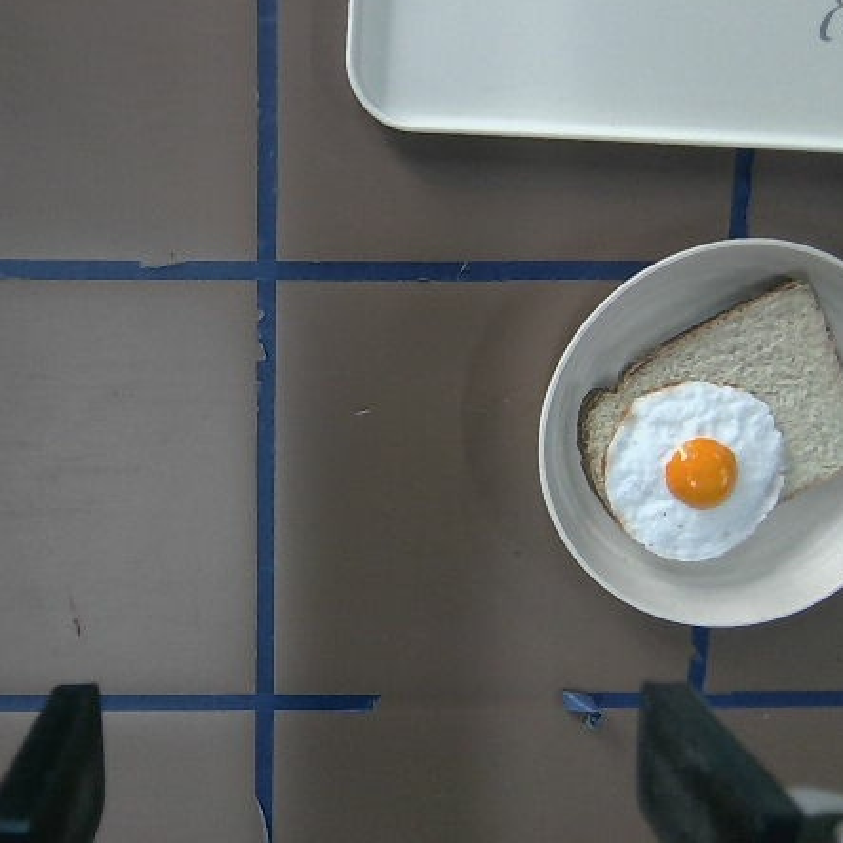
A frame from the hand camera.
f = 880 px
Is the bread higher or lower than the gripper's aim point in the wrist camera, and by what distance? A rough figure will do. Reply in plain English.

The tool-frame vertical offset from the gripper line to the bread comes out to 5 centimeters up.

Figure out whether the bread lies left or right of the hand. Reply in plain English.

To grasp the bread, the jaws have to slide right.

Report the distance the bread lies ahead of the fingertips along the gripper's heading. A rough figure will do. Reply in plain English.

The remaining forward travel before the fingers are even with the bread is 29 centimeters.

